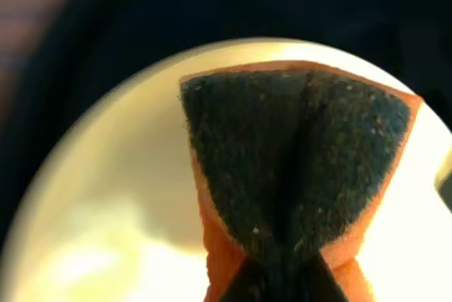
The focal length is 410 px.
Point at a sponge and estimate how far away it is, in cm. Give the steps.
Pixel: (299, 127)
Endpoints: (282, 285), (303, 63)
Span in pixels = sqrt((303 - 282)^2 + (285 - 63)^2) = 223 px
True span ≈ 4.5 cm
Depth = focal length * true span / span in pixels = 410 * 4.5 / 223 = 8.3 cm
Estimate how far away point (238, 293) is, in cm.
7.0
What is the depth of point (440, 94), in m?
0.206
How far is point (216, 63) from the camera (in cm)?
16.8
